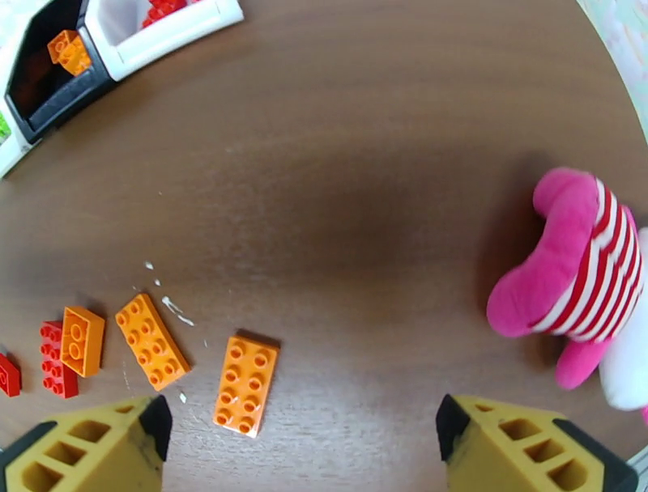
Q1. Of the two, the orange brick located at (x=245, y=386) and the spot at pixel (x=94, y=282), which is closest to the camera?
A1. The orange brick located at (x=245, y=386).

Q2. I'm trying to tell which is farther from the camera, the spot at pixel (x=292, y=23) or the spot at pixel (x=356, y=461).
A2. The spot at pixel (x=292, y=23).

Q3. Which is nearer to us in this shot, the containers located at (x=162, y=34) or the spot at pixel (x=540, y=261)?
A3. The spot at pixel (x=540, y=261).

Q4. I need to know if the spot at pixel (x=185, y=85) is closer than 30 centimetres to the camera. True or false?
A4. True.

